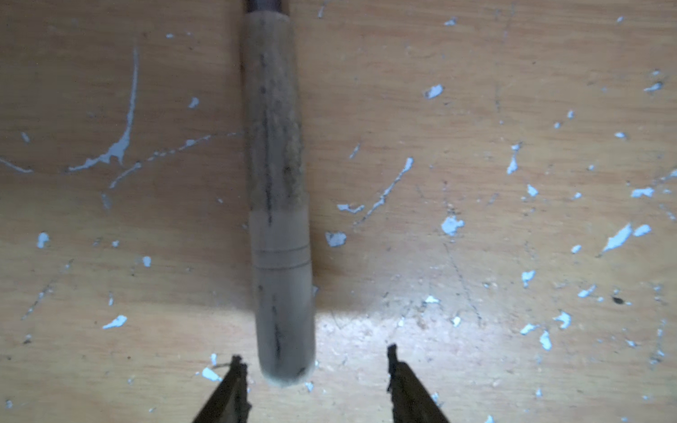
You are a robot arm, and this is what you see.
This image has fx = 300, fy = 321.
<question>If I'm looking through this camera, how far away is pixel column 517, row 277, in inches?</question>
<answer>5.6 inches</answer>
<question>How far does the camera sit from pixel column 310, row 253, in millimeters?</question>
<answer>132 millimeters</answer>
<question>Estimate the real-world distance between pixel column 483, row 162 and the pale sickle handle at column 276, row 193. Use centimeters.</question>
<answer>8.7 centimeters</answer>
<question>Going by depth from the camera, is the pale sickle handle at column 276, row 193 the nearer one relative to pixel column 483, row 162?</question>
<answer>Yes</answer>
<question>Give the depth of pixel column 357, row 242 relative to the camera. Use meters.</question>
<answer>0.133 meters</answer>
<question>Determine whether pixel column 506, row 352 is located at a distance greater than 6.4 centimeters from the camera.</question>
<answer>Yes</answer>
